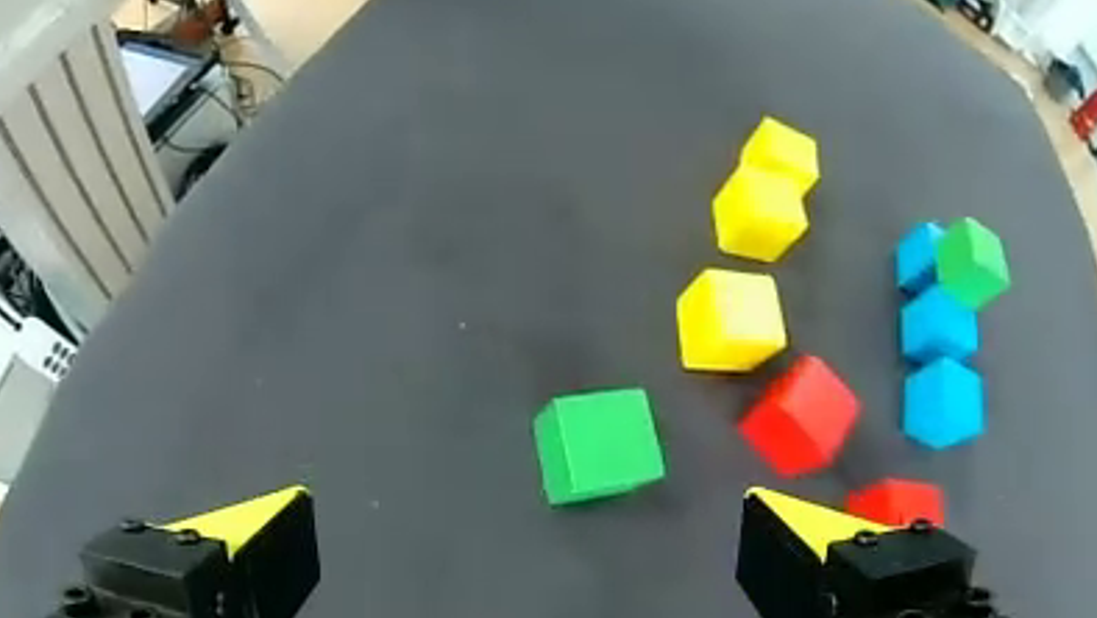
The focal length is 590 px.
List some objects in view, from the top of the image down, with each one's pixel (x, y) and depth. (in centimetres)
1. yellow cube: [778, 148], 26.6 cm
2. yellow cube: [758, 212], 24.1 cm
3. green cube: [970, 260], 23.3 cm
4. blue cube: [917, 265], 27.7 cm
5. yellow cube: [725, 321], 20.6 cm
6. blue cube: [934, 324], 24.8 cm
7. blue cube: [945, 407], 21.7 cm
8. red cube: [806, 418], 19.4 cm
9. green cube: [591, 446], 16.9 cm
10. red cube: [889, 502], 18.7 cm

